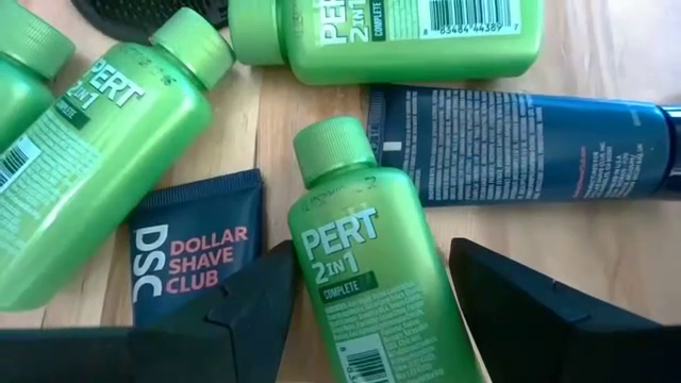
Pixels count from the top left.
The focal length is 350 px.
The Euclidean distance from the gripper fingertips to the dark blue tube is 0.05 metres.
The displacement from the fingertips to the black packet in the end-effector frame is 0.06 metres left, 0.00 metres down and 0.00 metres back.
